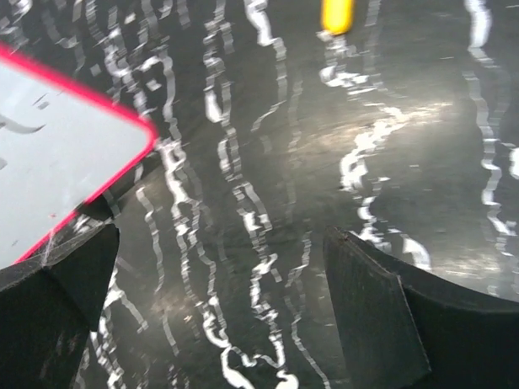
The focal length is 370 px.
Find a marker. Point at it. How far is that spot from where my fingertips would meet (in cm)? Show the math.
Where the fingertips would meet: at (218, 234), depth: about 14.9 cm
Marker: at (337, 7), depth: about 25.5 cm
Forward = object depth - fingertip depth = 25.5 - 14.9 = 10.6 cm
Right of the fingertips: about 7.8 cm
Down from the fingertips: about -14.6 cm
Distance = sqrt(forward^2 + right^2 + down^2) = sqrt(10.6^2 + 7.8^2 + (-14.6)^2) = 19.7 cm
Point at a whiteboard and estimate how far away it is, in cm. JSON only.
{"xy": [7, 145], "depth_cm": 24.5}
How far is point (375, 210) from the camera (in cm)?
26.6
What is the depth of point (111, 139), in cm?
27.7
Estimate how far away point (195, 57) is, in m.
0.312
